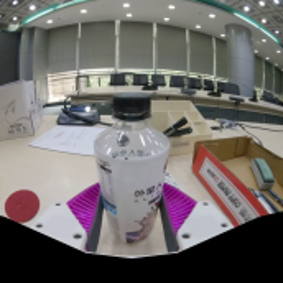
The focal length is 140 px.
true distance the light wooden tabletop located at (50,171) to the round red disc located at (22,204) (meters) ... 0.12
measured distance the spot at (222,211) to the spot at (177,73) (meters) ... 5.58
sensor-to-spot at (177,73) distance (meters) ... 4.94
